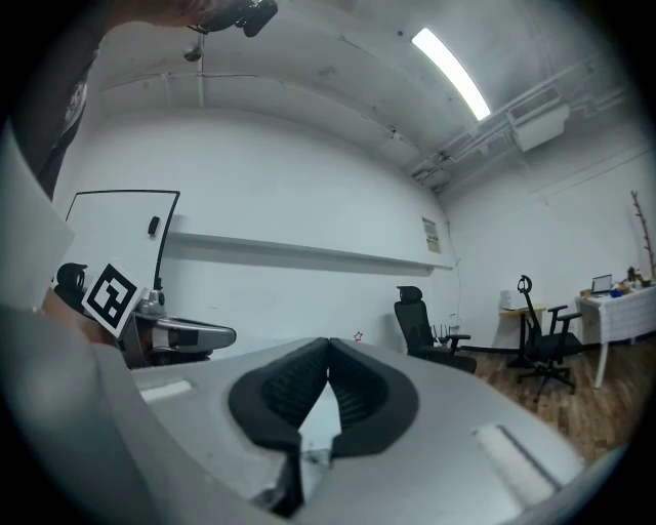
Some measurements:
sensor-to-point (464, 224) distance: 2.17 metres
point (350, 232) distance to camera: 1.44 metres
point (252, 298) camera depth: 1.10 metres
